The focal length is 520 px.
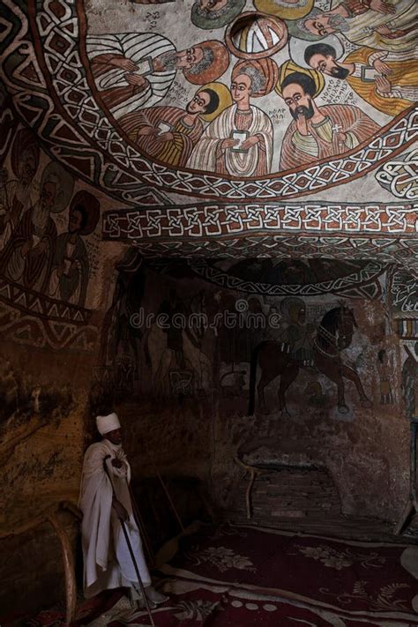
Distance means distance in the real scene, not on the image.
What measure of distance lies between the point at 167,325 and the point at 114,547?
3.29m

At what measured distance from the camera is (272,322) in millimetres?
8430

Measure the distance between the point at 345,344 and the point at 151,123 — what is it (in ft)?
16.9

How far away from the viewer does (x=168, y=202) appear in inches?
201

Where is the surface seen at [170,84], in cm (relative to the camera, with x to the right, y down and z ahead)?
(-27, -164, 374)

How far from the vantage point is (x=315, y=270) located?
303 inches

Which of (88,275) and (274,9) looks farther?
(88,275)

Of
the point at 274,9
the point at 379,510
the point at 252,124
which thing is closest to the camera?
the point at 274,9

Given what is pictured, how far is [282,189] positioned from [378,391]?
13.8 feet

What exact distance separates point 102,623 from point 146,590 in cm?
55

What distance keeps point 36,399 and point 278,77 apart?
127 inches

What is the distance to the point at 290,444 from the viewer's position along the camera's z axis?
826 cm

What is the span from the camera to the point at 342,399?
808cm

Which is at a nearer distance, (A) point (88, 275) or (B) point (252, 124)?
(B) point (252, 124)

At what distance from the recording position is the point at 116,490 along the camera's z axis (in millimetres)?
5148

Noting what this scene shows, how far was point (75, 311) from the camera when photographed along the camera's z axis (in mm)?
5188

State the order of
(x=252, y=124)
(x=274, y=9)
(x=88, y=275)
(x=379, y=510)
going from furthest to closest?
(x=379, y=510) > (x=88, y=275) > (x=252, y=124) > (x=274, y=9)

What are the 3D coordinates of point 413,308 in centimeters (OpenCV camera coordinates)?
(275, -7, 707)

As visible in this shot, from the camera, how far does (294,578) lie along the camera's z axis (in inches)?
222

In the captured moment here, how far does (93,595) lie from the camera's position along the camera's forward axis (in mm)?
4910

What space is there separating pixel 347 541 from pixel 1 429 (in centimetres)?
493

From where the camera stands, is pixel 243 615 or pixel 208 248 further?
pixel 208 248

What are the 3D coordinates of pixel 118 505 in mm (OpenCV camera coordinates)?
(-832, 1770, 4828)
